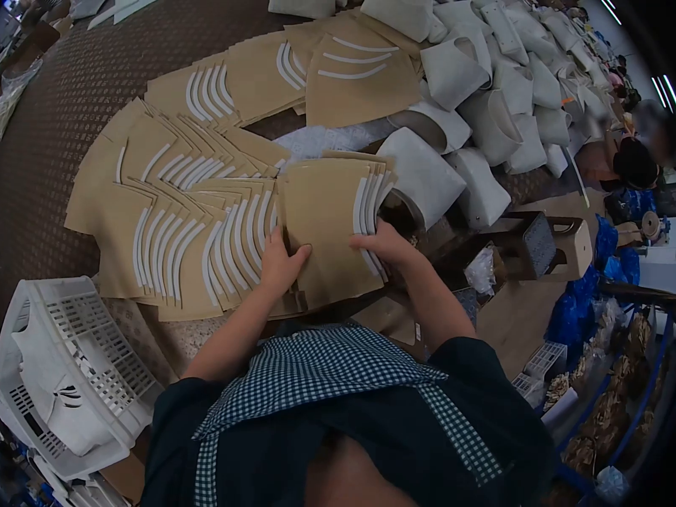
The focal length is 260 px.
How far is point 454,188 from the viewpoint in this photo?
522mm

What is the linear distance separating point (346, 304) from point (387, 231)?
0.17 metres

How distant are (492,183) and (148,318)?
2.906 ft

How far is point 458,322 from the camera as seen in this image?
364 mm

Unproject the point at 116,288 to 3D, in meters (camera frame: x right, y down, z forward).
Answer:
(-0.515, 0.085, 0.437)

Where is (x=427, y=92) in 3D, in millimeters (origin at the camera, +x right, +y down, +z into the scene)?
(224, -380, 503)

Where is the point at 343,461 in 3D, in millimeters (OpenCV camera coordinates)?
(9, 159, 152)

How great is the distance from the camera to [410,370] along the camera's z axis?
10.09 inches

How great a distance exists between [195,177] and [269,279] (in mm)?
298

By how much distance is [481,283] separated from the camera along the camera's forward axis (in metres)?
1.08

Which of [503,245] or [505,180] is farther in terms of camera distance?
[503,245]

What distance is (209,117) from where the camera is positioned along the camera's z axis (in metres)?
0.49

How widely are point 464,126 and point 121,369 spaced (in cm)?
98.8

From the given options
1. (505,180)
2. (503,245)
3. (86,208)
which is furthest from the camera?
(503,245)

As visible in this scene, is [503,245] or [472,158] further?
[503,245]

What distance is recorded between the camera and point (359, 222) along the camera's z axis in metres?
0.47

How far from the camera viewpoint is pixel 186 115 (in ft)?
1.56

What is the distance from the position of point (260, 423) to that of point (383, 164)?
0.44m

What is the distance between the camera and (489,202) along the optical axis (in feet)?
1.79

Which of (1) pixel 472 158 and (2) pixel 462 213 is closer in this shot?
(1) pixel 472 158

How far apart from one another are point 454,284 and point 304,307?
0.81m

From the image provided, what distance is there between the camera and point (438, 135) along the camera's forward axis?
596mm

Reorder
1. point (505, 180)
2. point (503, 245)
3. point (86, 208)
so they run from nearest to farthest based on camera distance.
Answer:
1. point (86, 208)
2. point (505, 180)
3. point (503, 245)
